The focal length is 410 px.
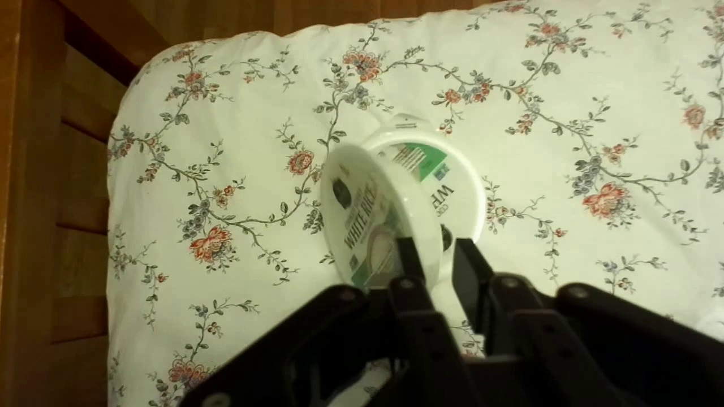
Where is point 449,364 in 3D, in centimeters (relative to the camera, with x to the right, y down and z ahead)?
(1.7, 3.3, 8.5)

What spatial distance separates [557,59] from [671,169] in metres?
0.139

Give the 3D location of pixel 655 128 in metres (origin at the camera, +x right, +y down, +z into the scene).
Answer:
(0.258, -0.070, 0.369)

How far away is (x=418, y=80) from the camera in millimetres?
396

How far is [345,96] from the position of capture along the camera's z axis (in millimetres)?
396

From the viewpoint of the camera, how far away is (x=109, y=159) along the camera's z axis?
0.400m

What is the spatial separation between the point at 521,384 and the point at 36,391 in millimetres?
340

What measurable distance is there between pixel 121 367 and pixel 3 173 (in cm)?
19.3

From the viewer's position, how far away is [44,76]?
0.322m

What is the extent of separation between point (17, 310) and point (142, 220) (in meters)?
0.130

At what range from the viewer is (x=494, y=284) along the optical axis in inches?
5.03

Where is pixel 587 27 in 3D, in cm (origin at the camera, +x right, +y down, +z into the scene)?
(21.2, -17.0, 39.7)

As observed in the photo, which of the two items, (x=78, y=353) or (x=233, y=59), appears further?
(x=233, y=59)

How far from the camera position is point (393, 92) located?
394 millimetres

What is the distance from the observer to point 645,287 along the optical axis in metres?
0.348

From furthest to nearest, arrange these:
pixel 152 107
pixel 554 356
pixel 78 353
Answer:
pixel 152 107 → pixel 78 353 → pixel 554 356

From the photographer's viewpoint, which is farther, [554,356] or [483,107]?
[483,107]

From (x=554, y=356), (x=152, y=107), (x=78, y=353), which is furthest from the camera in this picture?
(x=152, y=107)

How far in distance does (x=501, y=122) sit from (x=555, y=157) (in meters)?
0.058

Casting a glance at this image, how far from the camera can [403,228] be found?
19.8cm

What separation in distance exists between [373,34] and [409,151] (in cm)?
13.3

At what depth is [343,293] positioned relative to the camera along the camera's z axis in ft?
0.392

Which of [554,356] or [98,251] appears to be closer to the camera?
[554,356]
